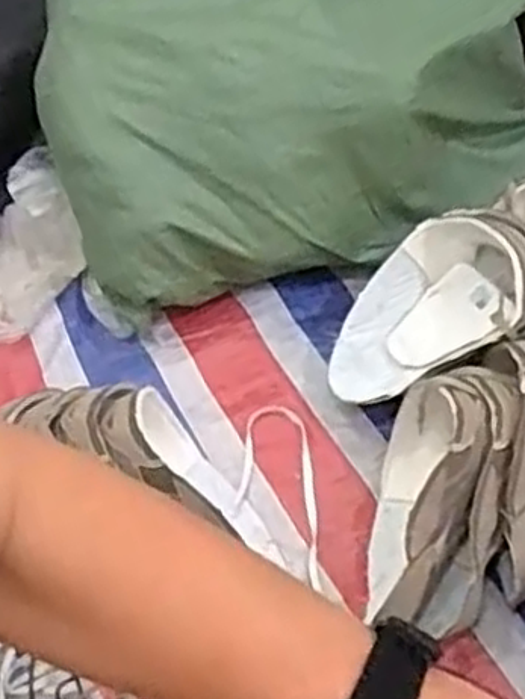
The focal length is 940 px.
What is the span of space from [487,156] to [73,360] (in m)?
0.551

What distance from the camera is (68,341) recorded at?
43.09 inches

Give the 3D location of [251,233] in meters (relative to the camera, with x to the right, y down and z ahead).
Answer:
(-0.011, -0.124, 1.005)

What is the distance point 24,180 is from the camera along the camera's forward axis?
1120 millimetres

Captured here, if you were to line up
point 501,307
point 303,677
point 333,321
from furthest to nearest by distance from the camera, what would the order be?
point 333,321, point 501,307, point 303,677

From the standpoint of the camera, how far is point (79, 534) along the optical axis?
0.347m

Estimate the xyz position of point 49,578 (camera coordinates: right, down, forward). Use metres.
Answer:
(-0.075, 0.079, 0.343)

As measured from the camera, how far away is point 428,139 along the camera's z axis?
1.023 m

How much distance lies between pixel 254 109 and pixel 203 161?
7.9 centimetres

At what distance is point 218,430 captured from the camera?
103.3 centimetres

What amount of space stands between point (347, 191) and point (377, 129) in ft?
0.245

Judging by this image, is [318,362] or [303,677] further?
[318,362]

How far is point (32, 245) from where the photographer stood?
114.5 cm

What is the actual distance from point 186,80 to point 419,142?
263mm

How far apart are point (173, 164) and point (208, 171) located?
0.128 feet

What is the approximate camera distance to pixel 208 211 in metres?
1.004

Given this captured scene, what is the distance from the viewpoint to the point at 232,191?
3.284ft

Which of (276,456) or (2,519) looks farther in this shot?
(276,456)

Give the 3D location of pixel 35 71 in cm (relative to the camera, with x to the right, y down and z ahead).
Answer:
(-26.7, -32.5, 107.9)

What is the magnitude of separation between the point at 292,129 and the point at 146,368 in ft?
1.066

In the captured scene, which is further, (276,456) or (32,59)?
(32,59)

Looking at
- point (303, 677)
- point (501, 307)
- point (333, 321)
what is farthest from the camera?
point (333, 321)

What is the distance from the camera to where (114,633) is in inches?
13.61
